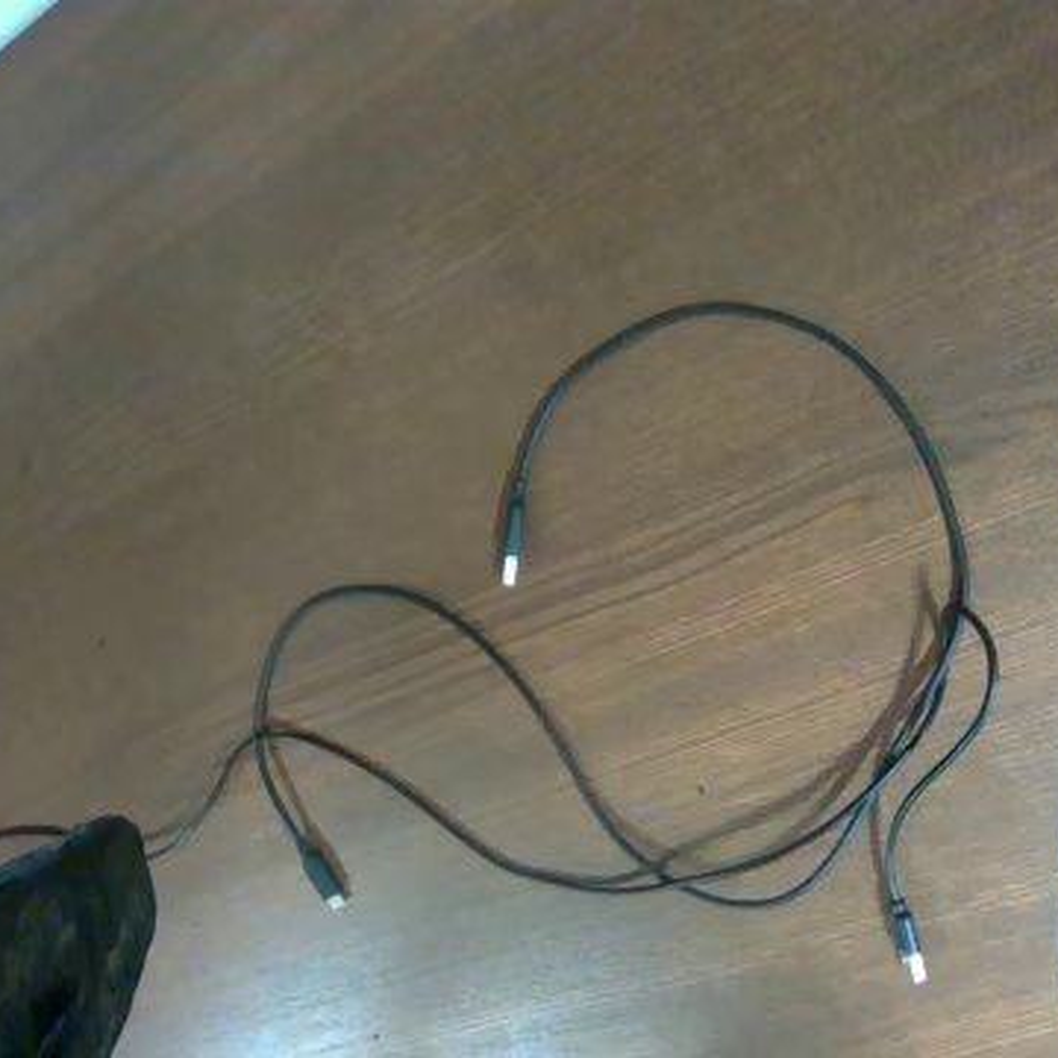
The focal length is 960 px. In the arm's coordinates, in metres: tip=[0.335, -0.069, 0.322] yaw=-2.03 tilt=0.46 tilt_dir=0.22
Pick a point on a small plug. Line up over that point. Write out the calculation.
Small plug: pixel (897, 909)
Where the gripper would land: (849, 553)
Gap right in the image ≈ 0.026 m
Gap up in the image ≈ -0.156 m
Image right, in the arm's axes = (cos(yaw), sin(yaw)) = (cos(-2.03), sin(-2.03)) = (-0.443, -0.896)
Image up, in the arm's axes = (-sin(yaw), cos(yaw)) = (0.896, -0.443)
Move = gap right × image right + gap up × image up = 0.026 × (-0.443, -0.896) + (-0.156) × (0.896, -0.443) = (-0.151, 0.046) m
Goal = tip + move = (0.335, -0.069) + (-0.151, 0.046) = (0.184, -0.023) m
Length of the move = √((-0.151)² + 0.046²) = 0.158 m
Lined up already (within 0.02 m)? 0.158 ≥ 0.02, so no
